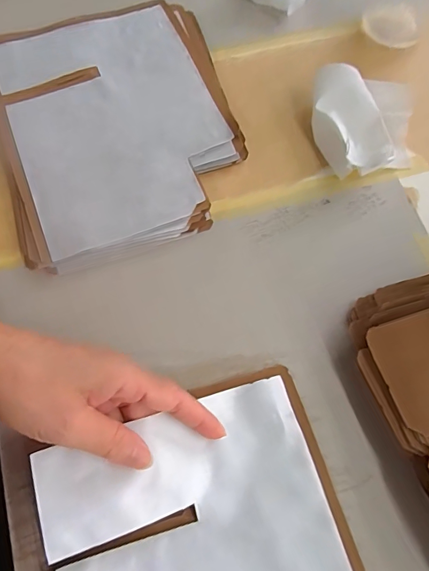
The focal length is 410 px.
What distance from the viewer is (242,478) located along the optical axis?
28.0 cm

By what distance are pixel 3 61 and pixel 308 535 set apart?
47.3cm

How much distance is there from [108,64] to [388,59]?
10.92 inches

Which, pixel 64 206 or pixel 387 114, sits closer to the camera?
pixel 64 206

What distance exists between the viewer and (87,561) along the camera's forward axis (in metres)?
0.252

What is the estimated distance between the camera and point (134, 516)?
249 millimetres

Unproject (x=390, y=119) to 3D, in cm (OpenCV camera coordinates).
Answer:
(15.4, -14.7, 36.7)

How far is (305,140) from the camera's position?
377mm

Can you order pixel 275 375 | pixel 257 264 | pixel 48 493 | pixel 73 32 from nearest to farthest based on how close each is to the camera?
pixel 48 493
pixel 275 375
pixel 257 264
pixel 73 32

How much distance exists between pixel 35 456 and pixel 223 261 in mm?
197

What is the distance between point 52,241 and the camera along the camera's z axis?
0.318m

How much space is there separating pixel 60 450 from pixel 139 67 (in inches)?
13.14

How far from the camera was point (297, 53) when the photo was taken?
16.20 inches

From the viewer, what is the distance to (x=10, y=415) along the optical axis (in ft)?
0.670

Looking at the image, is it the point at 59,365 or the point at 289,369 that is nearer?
the point at 59,365

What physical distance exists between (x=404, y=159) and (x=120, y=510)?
36.0 centimetres

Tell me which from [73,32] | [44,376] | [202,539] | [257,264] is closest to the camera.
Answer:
[44,376]

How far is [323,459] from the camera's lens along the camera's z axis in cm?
29.2

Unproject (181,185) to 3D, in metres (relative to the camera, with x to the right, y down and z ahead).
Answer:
(-0.028, -0.085, 0.340)

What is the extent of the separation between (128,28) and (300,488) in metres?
0.434

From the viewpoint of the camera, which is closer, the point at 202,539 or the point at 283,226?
the point at 202,539

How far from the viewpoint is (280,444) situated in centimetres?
28.9

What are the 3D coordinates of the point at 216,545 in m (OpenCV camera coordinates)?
(0.001, 0.168, 0.267)
